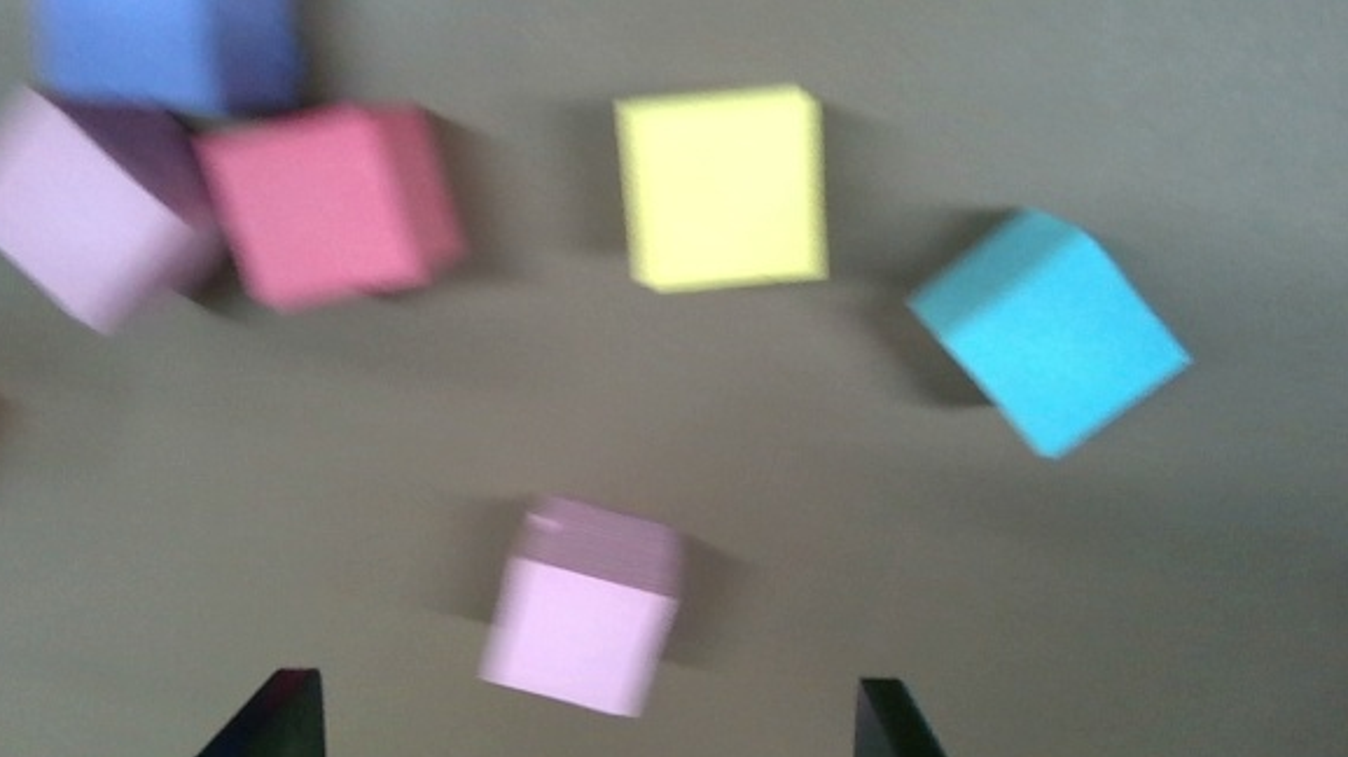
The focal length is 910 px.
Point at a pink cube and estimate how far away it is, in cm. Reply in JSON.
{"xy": [337, 209], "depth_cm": 31.5}
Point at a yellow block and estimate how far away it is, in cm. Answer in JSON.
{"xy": [720, 167], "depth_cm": 29.7}
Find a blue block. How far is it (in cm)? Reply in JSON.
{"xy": [1043, 318], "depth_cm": 30.5}
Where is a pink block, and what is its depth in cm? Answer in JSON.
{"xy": [87, 195], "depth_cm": 32.0}
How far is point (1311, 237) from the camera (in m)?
0.351
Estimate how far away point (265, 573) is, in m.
0.436
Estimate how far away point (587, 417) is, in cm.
39.8
